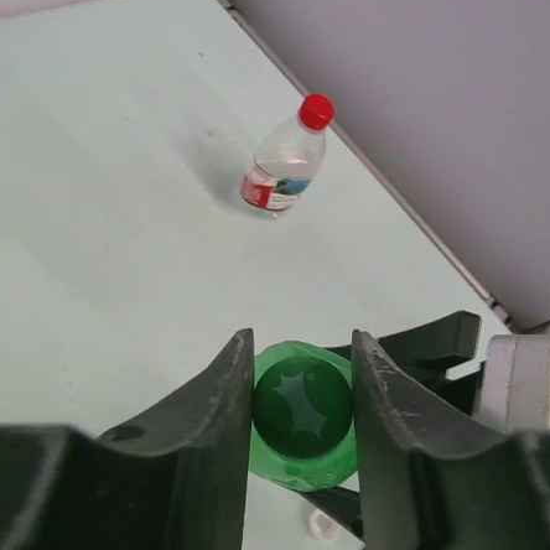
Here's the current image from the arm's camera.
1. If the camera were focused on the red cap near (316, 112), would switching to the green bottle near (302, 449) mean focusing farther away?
no
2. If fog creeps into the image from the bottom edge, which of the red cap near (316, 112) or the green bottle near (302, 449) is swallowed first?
the green bottle
